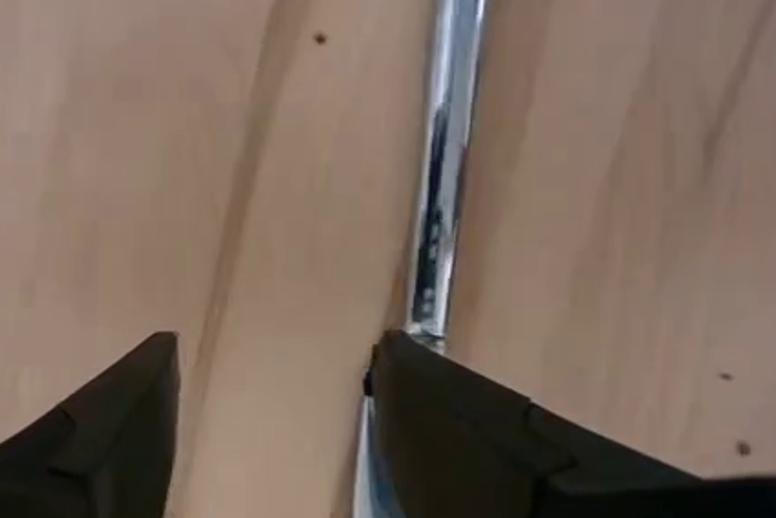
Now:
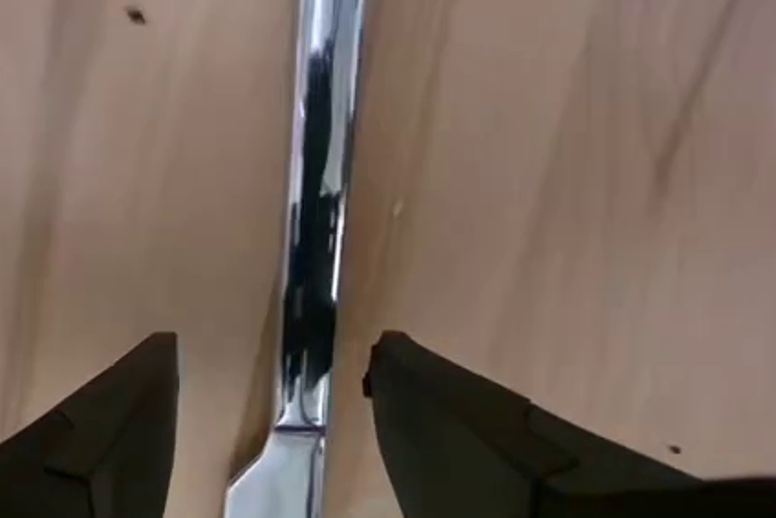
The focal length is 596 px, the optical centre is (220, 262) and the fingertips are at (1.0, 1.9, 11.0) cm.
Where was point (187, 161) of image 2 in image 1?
[348, 156]
